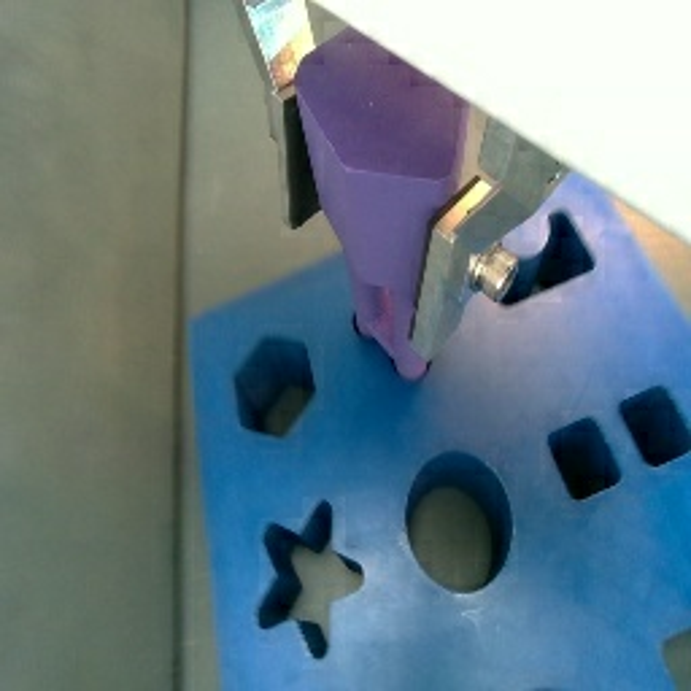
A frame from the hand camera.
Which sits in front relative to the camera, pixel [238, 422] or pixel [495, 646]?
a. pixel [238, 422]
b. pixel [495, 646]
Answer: b
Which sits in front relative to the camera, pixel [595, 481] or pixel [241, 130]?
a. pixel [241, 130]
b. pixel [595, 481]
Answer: b
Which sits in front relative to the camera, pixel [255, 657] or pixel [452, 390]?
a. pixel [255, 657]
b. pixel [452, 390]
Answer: a
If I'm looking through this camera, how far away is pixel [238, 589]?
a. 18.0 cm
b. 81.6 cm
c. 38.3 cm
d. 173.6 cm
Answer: a
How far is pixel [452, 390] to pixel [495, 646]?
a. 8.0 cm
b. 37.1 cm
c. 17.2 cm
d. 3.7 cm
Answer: a
